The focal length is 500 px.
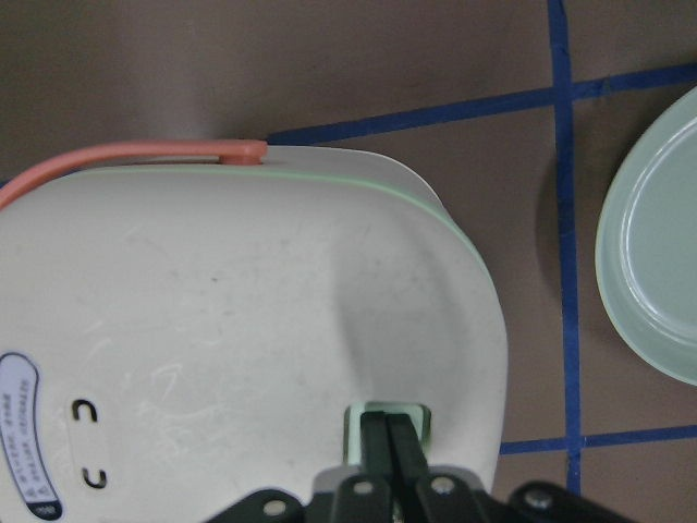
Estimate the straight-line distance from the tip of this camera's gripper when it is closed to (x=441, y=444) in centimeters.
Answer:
1.7

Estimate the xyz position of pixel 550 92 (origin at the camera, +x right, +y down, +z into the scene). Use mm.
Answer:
(112, -95, 289)

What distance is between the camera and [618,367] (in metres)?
0.34

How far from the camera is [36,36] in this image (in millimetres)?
300

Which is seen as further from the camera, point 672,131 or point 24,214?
point 672,131

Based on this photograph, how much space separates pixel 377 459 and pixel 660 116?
0.27 metres

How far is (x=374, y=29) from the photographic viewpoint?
0.29 meters

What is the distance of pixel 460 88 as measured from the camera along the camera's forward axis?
0.957ft

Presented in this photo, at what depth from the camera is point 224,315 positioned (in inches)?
5.72

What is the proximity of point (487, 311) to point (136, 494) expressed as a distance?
0.418ft

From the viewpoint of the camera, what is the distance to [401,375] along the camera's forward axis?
0.15 meters

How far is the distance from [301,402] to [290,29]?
0.734 ft

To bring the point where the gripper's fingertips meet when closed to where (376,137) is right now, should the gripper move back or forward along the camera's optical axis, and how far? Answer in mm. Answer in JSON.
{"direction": "forward", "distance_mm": 144}

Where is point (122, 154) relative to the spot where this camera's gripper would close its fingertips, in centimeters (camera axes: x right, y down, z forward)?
(-9.1, -9.6, 1.3)

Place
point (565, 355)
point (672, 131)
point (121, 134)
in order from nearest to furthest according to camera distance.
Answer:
point (672, 131), point (121, 134), point (565, 355)

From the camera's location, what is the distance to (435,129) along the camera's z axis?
30.0 centimetres

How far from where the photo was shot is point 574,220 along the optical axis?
31.0cm

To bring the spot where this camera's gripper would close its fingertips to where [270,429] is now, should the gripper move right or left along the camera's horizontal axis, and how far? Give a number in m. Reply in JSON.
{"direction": "left", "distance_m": 0.037}

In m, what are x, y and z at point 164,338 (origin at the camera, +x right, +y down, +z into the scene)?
(-0.056, 0.023, 0.148)

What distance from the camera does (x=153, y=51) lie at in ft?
0.98

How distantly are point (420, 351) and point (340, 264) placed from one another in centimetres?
3.5

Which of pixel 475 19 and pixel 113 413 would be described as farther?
pixel 475 19

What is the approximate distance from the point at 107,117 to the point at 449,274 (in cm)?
26.2

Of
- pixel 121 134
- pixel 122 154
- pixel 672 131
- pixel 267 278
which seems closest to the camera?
pixel 267 278

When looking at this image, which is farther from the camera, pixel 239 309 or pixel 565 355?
pixel 565 355

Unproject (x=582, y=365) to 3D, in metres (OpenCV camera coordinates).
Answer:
(0.153, 0.072, 0.338)

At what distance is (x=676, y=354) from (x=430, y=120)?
0.698 feet
